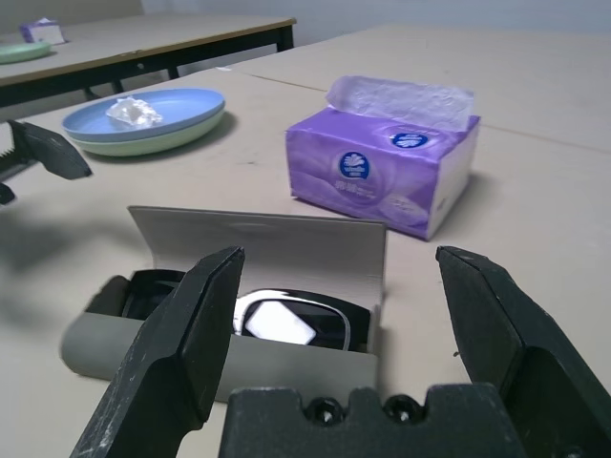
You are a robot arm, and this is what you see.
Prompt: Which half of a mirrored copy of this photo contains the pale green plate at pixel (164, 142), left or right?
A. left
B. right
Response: B

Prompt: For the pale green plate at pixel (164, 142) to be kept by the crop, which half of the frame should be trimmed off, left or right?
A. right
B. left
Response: A

